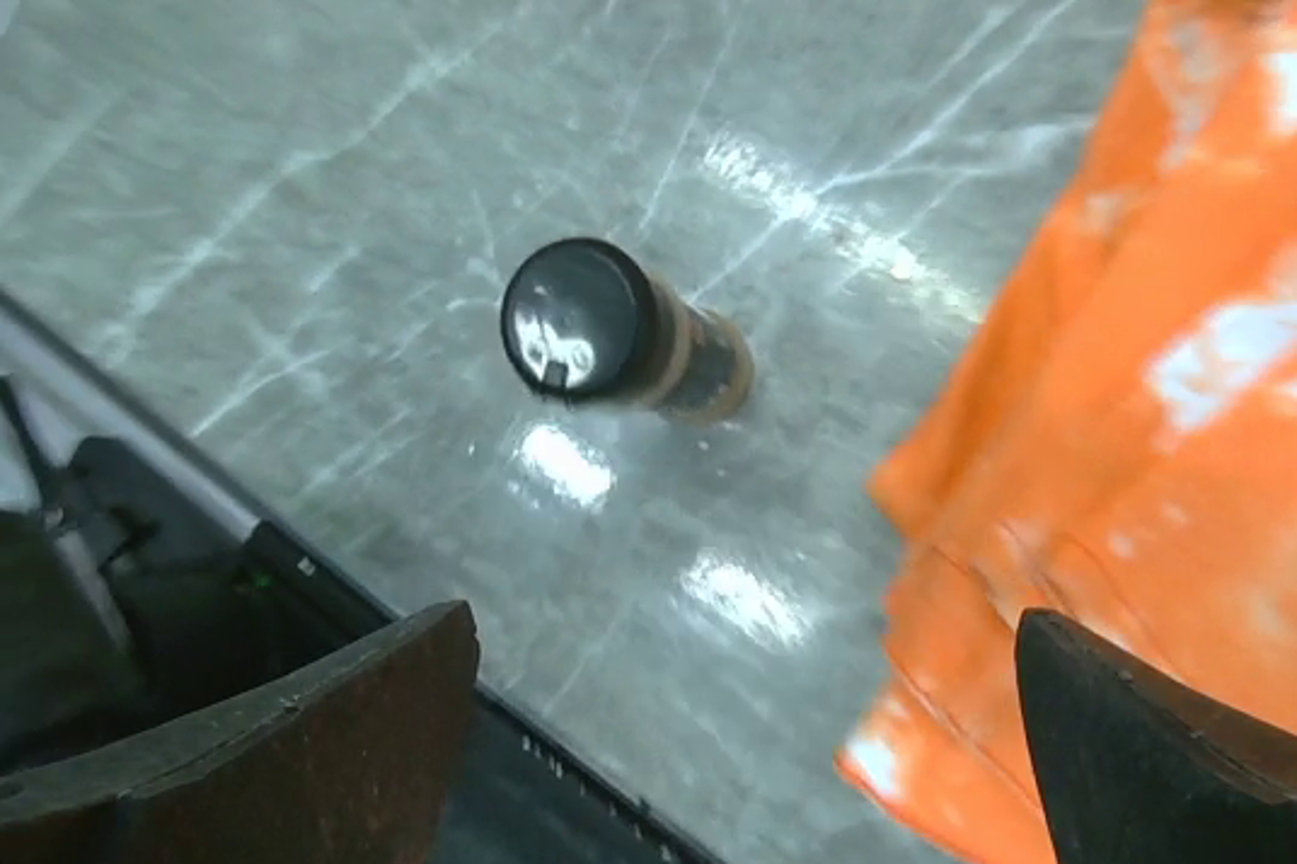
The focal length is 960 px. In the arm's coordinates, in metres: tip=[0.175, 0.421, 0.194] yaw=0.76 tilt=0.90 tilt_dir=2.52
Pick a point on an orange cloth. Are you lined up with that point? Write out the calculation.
Orange cloth: at (1225, 434)
Going straight down, the gripper lands at: (885, 570)
Gap right in the picture ≈ 0.101 m
Gap up in the picture ≈ 0.042 m
Picture right, in the arm's axes = (cos(yaw), sin(yaw)) = (cos(0.76), sin(0.76)) = (0.725, 0.689)
Picture up, in the arm's axes = (-sin(yaw), cos(yaw)) = (-0.689, 0.725)
Move = gap right · picture right + gap up · picture up = 0.101 · (0.725, 0.689) + 0.042 · (-0.689, 0.725) = (0.044, 0.100) m
Goal = tip + move = (0.175, 0.421) + (0.044, 0.100) = (0.219, 0.521) m
Length of the move = √(0.044² + 0.100²) = 0.109 m
Lined up (within 0.02 m)? 0.109 ≥ 0.02, so no
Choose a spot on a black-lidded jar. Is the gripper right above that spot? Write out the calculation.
Black-lidded jar: at (596, 335)
Going straight down, the gripper lands at: (885, 570)
Gap right in the picture ≈ -0.055 m
Gap up in the picture ≈ 0.062 m
Picture right, in the arm's axes = (cos(yaw), sin(yaw)) = (cos(0.76), sin(0.76)) = (0.725, 0.689)
Picture up, in the arm's axes = (-sin(yaw), cos(yaw)) = (-0.689, 0.725)
Move = gap right · picture right + gap up · picture up = -0.055 · (0.725, 0.689) + 0.062 · (-0.689, 0.725) = (-0.083, 0.007) m
Goal = tip + move = (0.175, 0.421) + (-0.083, 0.007) = (0.092, 0.428) m
Length of the move = √((-0.083)² + 0.007²) = 0.083 m
Lined up (within 0.02 m)? 0.083 ≥ 0.02, so no
